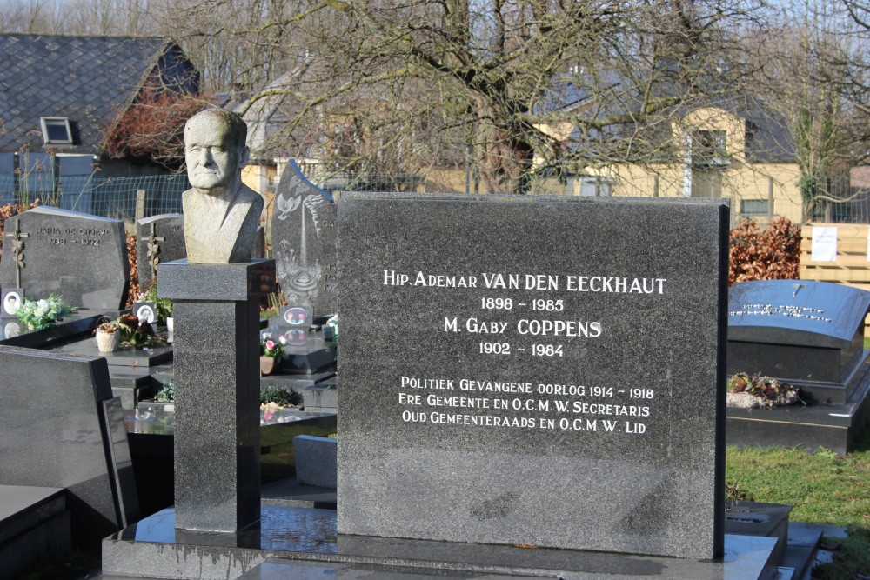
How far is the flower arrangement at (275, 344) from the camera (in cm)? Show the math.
Edge pixels: (260, 343), (286, 343)
Real size ≈ 23.7 cm
Apparent size = 286 − 260 = 26 px
Focal length ≈ 1010 px
Distance from the camera = focal length × real size ÷ apparent size = 1010 × 23.7 ÷ 26 = 920.7 cm
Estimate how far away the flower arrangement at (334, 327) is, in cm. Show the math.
Edge pixels: (334, 313), (334, 340)
Real size ≈ 29.2 cm
Apparent size = 340 − 313 = 27 px
Distance from the camera = focal length × real size ÷ apparent size = 1010 × 29.2 ÷ 27 = 1092.3 cm
